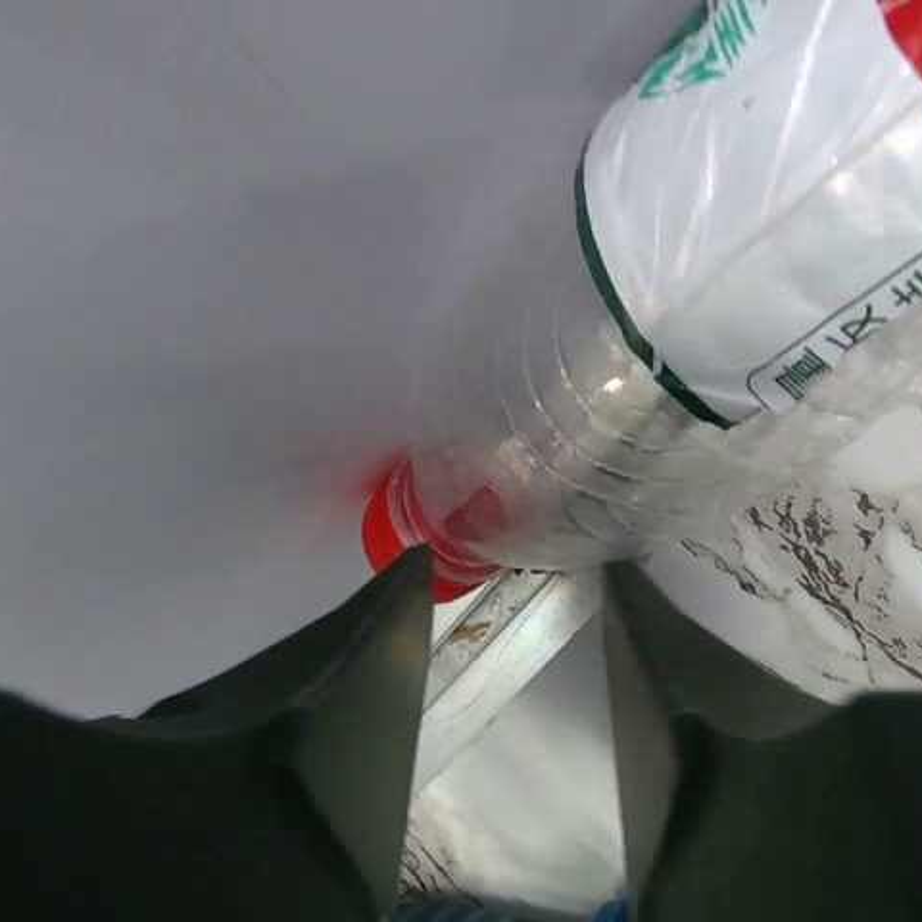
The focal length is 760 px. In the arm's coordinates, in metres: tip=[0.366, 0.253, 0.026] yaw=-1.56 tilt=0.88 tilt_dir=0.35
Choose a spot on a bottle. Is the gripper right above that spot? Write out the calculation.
Bottle: at (817, 162)
Where the gripper would land: (517, 565)
Error right in the image ≈ 0.057 m
Error up in the image ≈ 0.057 m
Image right, in the arm's axes = (cos(yaw), sin(yaw)) = (cos(-1.56), sin(-1.56)) = (0.011, -1.000)
Image up, in the arm's axes = (-sin(yaw), cos(yaw)) = (1.000, 0.011)
Move = error right × image right + error up × image up = 0.057 × (0.011, -1.000) + 0.057 × (1.000, 0.011) = (0.058, -0.056) m
Target = tip + move = (0.366, 0.253) + (0.058, -0.056) = (0.424, 0.197) m
Length of the move = √(0.058² + (-0.056)²) = 0.081 m
Lined up (within 0.02 m)? 0.081 ≥ 0.02, so no
